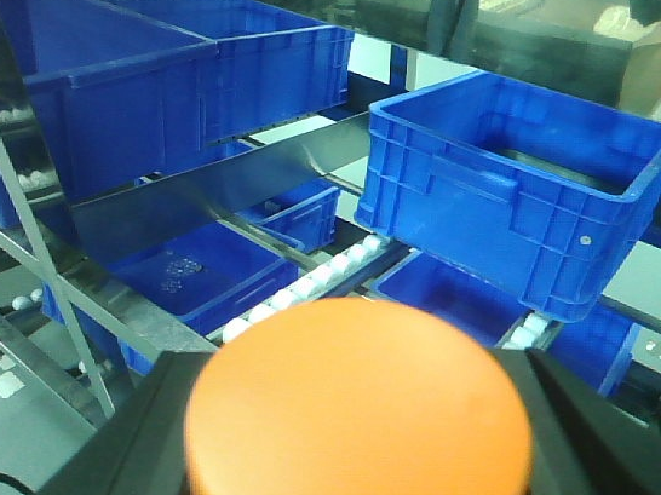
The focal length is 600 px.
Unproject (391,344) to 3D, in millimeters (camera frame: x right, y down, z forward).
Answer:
(9, 15, 92)

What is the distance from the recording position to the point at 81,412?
3.457 feet

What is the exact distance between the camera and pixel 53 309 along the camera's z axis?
121.3 centimetres

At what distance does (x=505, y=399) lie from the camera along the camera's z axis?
0.286 feet

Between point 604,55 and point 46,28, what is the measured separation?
0.99 metres

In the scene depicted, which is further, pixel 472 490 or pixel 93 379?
pixel 93 379

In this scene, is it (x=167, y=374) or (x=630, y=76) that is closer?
(x=167, y=374)

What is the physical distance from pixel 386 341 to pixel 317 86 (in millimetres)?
1094

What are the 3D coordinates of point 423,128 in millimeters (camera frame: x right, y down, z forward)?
(110, -140, 698)

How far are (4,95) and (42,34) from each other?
55.8 cm

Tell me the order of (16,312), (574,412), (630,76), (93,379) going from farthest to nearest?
(16,312)
(93,379)
(630,76)
(574,412)

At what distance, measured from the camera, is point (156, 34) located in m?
0.88

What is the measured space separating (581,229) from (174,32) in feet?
2.00

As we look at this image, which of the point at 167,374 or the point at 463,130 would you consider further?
the point at 463,130

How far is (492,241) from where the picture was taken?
693 mm

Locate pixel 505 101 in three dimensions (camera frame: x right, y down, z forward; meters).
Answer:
(0.299, -0.251, 1.010)

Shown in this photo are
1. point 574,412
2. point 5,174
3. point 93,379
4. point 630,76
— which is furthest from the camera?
point 93,379

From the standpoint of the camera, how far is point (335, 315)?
3.84 inches

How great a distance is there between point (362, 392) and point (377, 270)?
711mm

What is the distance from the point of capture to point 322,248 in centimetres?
139.8

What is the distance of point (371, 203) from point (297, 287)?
0.496ft

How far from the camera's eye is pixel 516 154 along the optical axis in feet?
3.41

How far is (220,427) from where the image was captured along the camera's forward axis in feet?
0.27
